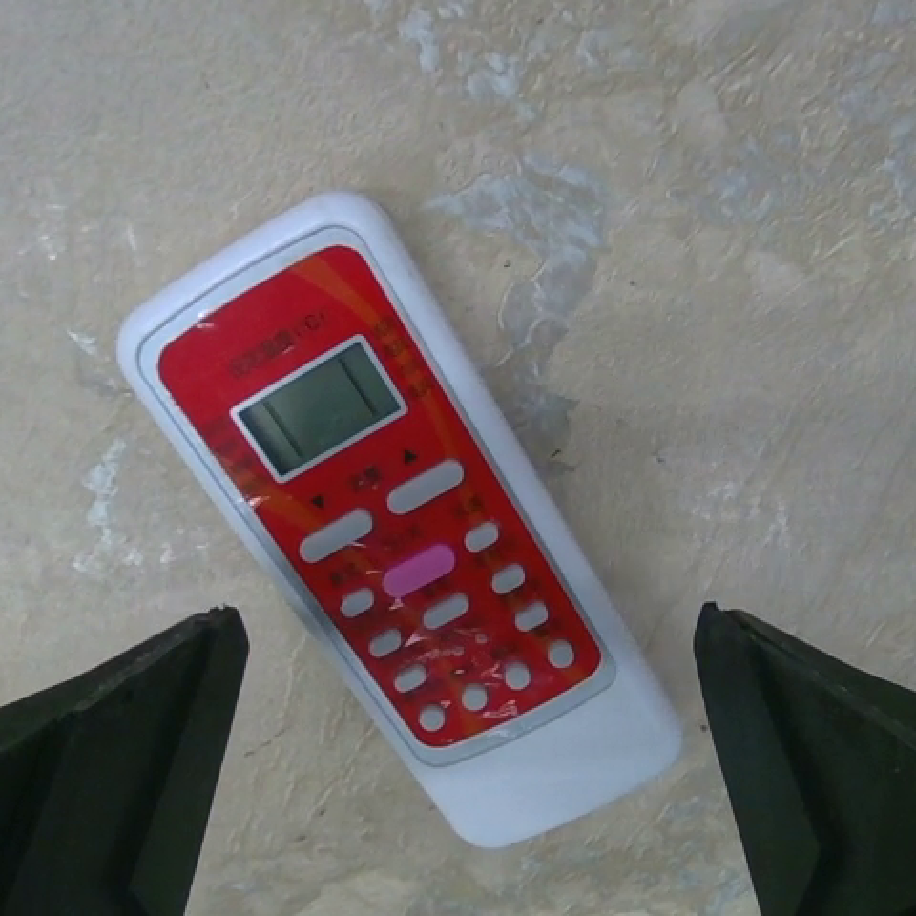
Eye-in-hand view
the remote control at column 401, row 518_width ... 53 mm
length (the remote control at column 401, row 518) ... 132 mm
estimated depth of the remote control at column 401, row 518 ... 151 mm
